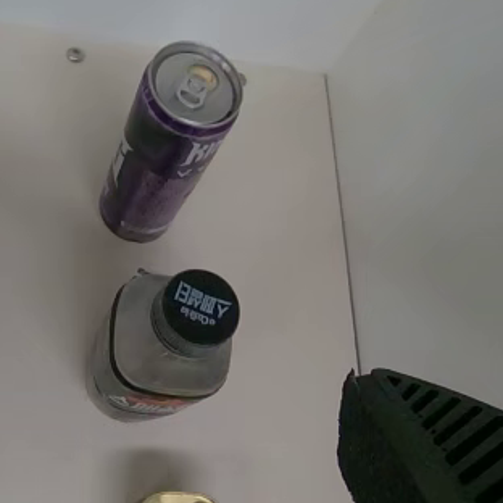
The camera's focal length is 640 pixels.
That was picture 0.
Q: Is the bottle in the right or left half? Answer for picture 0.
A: left
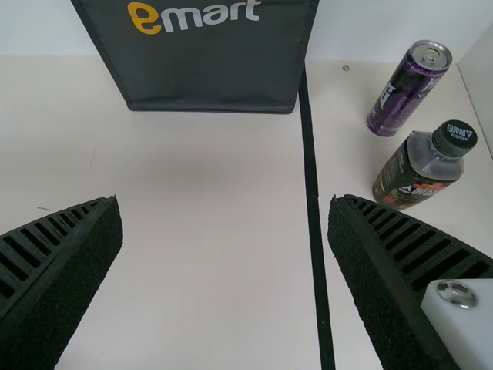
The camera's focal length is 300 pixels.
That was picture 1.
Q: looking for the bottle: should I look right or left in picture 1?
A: right
